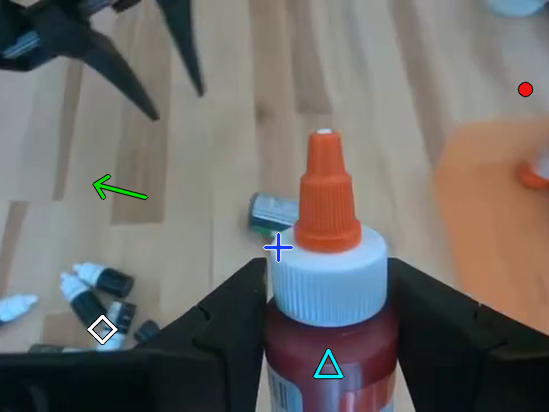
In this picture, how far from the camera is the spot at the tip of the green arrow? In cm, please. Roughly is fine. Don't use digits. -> thirty-five centimetres
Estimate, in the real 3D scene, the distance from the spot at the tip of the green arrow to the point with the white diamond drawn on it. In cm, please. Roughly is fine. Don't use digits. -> thirteen centimetres
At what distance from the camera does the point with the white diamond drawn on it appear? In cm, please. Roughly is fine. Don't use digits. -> thirty centimetres
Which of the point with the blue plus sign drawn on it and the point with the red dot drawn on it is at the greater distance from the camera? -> the point with the red dot drawn on it
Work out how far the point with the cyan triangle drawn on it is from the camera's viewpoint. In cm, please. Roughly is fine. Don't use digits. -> eight centimetres
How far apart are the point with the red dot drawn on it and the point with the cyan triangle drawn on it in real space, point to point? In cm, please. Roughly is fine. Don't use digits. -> forty-eight centimetres
